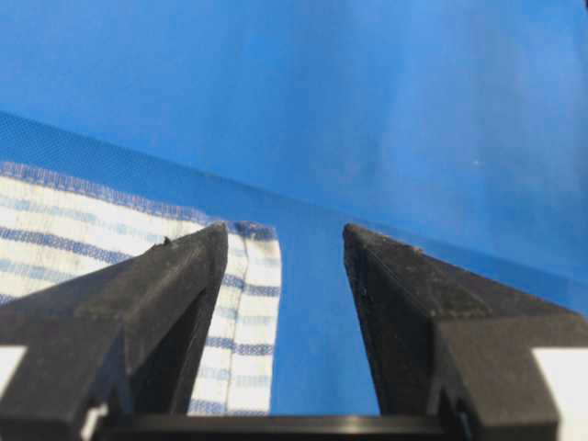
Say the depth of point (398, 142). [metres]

0.354 m.

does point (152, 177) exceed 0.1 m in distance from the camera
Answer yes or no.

Yes.

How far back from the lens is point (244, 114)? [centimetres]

31.7 cm.

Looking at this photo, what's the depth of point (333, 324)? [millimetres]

284 mm.

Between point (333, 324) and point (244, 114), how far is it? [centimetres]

12.1 cm.

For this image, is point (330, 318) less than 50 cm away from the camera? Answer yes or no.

Yes.

